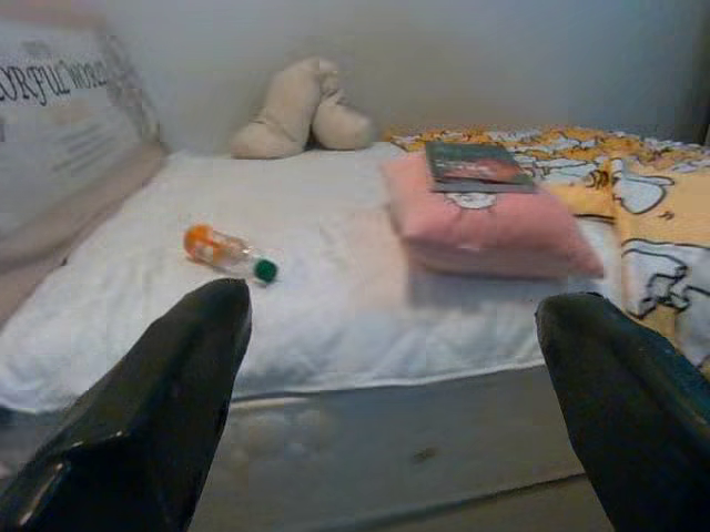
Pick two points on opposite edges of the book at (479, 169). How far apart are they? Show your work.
Actual span ≈ 14.3 cm
Opposite edges: (428, 166), (525, 172)
Span in pixels = √((525 − 428)² + (172 − 166)²) = 97 px
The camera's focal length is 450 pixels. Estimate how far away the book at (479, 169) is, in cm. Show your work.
Depth = focal length × actual span ÷ span in pixels = 450 × 14.3 ÷ 97 = 66.3 cm
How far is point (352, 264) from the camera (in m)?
0.712
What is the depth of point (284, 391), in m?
0.563
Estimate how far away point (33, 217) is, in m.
0.761
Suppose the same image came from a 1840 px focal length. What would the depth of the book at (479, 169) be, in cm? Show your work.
Depth = focal length × actual span ÷ span in pixels = 1840 × 14.3 ÷ 97 = 271.3 cm
